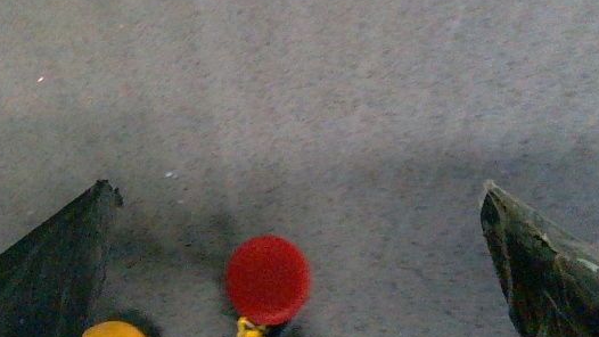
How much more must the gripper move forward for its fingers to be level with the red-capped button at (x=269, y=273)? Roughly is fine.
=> 2 in.
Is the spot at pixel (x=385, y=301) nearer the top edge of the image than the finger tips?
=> No.
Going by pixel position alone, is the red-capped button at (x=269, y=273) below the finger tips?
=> Yes.
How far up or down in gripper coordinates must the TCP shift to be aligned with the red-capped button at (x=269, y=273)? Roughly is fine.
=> 4 in down.
